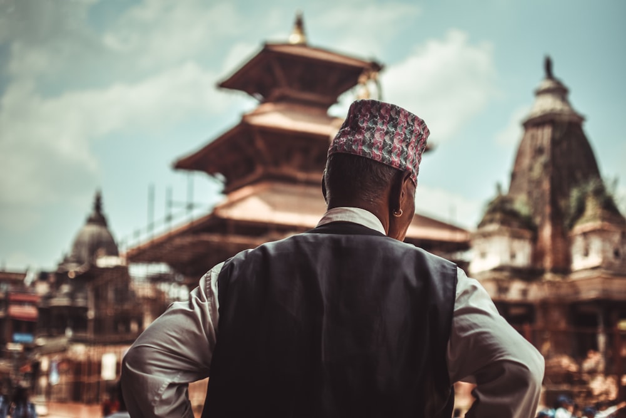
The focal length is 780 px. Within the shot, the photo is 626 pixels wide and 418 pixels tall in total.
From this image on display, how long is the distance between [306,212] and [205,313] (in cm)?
1683

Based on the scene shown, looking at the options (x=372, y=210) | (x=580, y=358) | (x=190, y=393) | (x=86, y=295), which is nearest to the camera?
(x=372, y=210)

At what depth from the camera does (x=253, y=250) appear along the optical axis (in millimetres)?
1726

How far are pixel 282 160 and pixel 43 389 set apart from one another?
19.9m

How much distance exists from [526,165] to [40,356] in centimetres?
2386

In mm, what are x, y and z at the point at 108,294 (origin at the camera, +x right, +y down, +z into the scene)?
(-6735, 2826, 25562)

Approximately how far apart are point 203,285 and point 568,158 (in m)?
26.8

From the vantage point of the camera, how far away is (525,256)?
25.5 metres

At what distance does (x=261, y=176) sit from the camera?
65.9 feet

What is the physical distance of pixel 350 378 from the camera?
1539 mm

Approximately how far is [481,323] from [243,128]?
18293 mm

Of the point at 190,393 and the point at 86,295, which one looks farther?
the point at 86,295

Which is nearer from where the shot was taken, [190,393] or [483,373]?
[483,373]

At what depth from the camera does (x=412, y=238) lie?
715 inches

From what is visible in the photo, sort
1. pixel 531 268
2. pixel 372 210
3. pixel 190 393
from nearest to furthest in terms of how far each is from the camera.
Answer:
1. pixel 372 210
2. pixel 190 393
3. pixel 531 268

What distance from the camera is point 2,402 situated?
10555mm

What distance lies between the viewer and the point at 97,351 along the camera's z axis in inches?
885

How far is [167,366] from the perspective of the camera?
5.30 feet

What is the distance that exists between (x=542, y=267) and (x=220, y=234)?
38.5ft

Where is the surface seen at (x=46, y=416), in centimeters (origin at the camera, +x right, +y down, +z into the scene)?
(-808, 627, 2348)

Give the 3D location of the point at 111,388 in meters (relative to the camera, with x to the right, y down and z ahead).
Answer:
(-2.05, 1.82, 7.88)

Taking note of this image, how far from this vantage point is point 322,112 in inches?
840

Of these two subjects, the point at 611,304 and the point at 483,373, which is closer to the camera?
the point at 483,373
